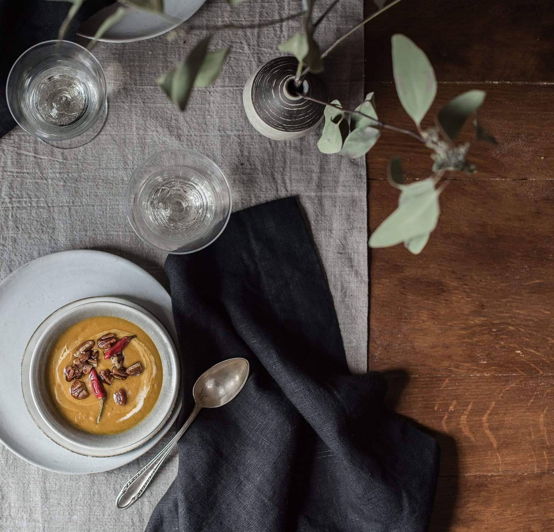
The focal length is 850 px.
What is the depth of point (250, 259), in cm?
83.1
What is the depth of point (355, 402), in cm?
81.1
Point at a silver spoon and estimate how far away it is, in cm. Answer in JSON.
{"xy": [204, 397], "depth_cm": 81.1}
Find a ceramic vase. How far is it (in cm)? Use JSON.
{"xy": [283, 101], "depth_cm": 75.8}
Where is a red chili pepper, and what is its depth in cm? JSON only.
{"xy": [97, 390], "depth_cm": 78.1}
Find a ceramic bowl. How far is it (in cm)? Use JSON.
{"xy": [137, 430], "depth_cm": 78.7}
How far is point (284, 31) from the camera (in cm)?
82.8
